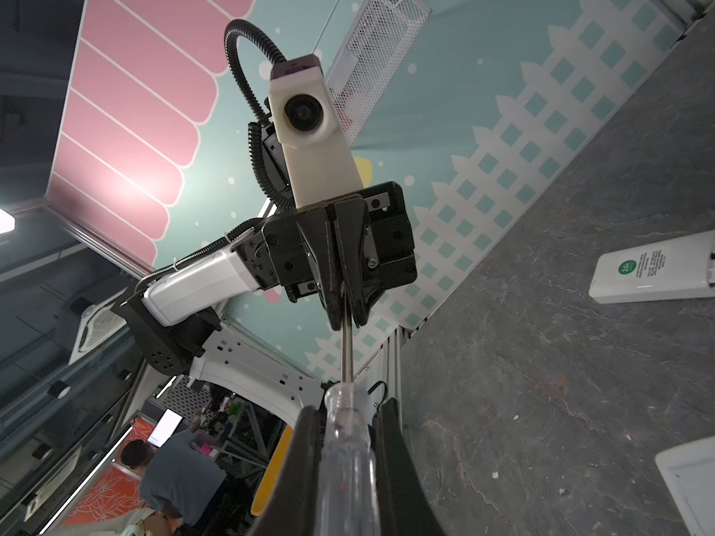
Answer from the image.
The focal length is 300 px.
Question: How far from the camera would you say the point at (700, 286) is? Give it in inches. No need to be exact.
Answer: 10

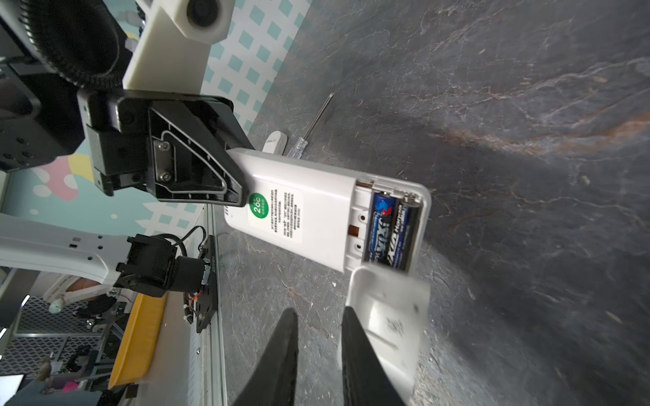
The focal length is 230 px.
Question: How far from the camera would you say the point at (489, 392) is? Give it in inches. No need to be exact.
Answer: 4

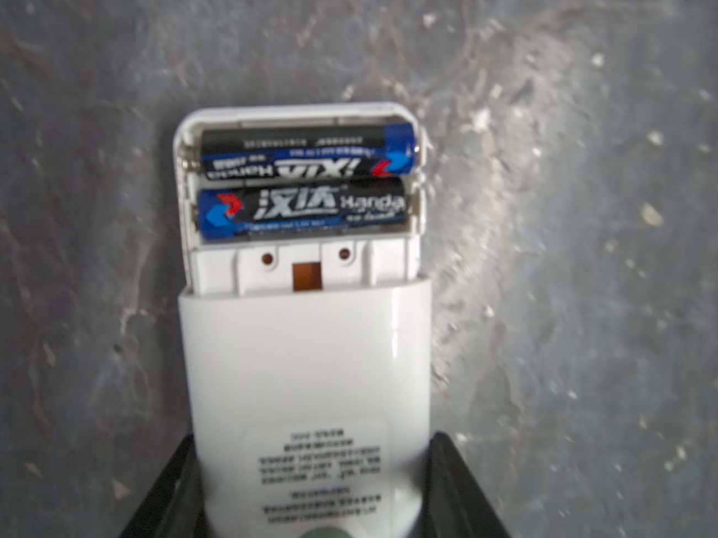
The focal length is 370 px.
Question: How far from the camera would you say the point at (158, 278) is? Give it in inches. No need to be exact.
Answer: 4

